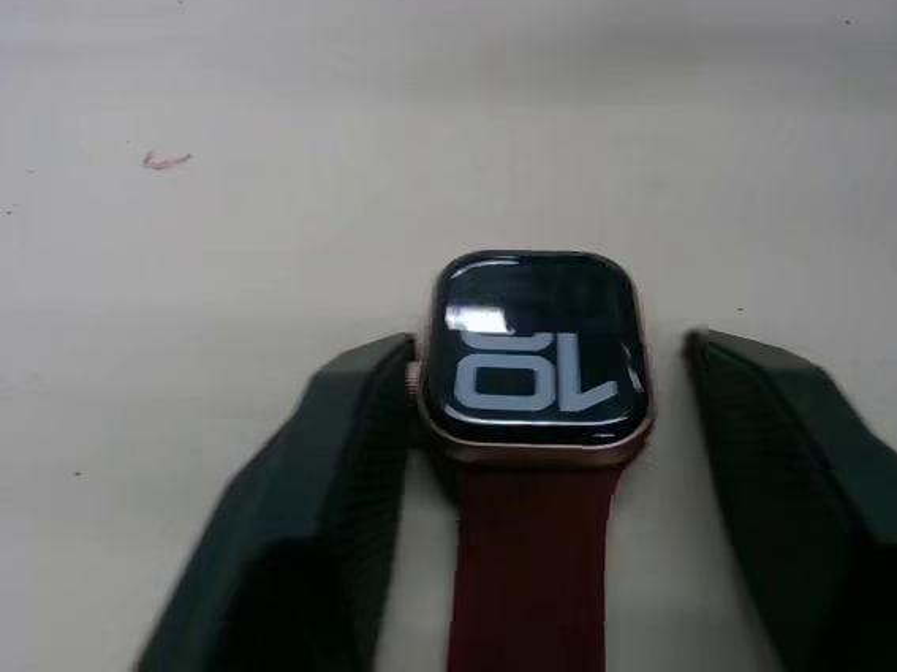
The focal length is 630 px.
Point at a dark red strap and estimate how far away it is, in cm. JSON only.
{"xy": [529, 588], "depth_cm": 7.8}
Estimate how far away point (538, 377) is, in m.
0.09
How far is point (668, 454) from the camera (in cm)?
9.7
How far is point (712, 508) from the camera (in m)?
0.09
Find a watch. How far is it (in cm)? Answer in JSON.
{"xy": [532, 394], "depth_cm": 8.6}
